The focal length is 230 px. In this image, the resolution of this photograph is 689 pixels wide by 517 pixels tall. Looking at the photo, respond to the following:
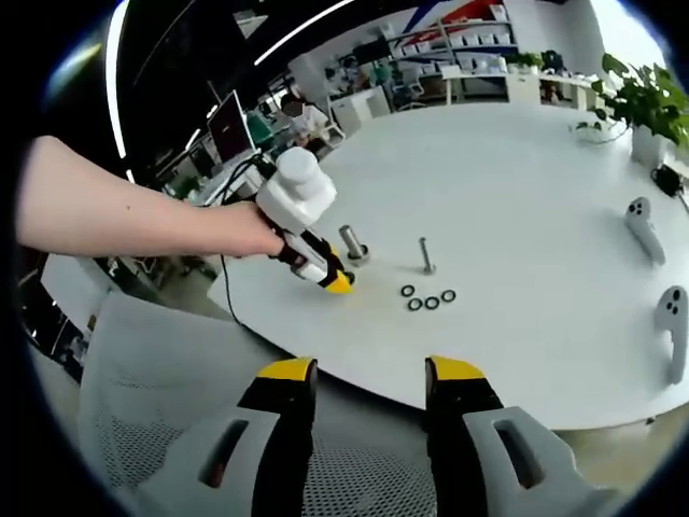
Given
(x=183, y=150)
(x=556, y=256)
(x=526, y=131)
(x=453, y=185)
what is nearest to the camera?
(x=556, y=256)

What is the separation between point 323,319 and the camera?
0.315 meters

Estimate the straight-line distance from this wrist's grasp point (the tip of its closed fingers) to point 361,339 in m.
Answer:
0.152

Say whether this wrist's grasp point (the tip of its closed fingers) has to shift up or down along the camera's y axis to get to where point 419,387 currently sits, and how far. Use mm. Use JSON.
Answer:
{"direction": "down", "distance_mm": 78}

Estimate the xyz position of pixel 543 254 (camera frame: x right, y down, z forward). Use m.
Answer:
(0.246, -0.006, 0.240)

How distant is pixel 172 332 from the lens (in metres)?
0.239

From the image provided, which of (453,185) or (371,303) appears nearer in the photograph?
(371,303)

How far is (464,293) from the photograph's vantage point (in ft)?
0.849

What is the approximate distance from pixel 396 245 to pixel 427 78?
16.825 feet

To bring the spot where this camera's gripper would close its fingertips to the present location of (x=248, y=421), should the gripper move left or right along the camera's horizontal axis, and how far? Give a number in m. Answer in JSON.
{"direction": "left", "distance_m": 0.046}

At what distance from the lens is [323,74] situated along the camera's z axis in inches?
140.50

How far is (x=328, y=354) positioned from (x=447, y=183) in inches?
15.02

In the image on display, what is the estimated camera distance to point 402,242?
1.177ft

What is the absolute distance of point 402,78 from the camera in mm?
3377

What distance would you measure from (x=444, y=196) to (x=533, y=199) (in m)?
0.173

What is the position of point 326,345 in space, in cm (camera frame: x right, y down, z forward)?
(-4.7, 11.4, 28.3)

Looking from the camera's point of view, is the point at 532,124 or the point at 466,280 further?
the point at 532,124

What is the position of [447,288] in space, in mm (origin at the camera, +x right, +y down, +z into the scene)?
(107, 37, 274)

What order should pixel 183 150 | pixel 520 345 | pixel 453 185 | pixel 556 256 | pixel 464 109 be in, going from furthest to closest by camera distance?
pixel 183 150, pixel 464 109, pixel 453 185, pixel 556 256, pixel 520 345

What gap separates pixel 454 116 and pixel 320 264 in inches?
33.18

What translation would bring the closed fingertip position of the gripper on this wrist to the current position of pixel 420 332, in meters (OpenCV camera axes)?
(0.055, 0.029, 0.121)

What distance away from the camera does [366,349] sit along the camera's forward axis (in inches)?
10.21

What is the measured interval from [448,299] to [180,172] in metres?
5.486

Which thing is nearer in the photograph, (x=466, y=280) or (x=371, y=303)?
(x=466, y=280)

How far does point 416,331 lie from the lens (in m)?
0.252

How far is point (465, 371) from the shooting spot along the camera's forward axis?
0.087 meters

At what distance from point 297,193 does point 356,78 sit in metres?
4.732
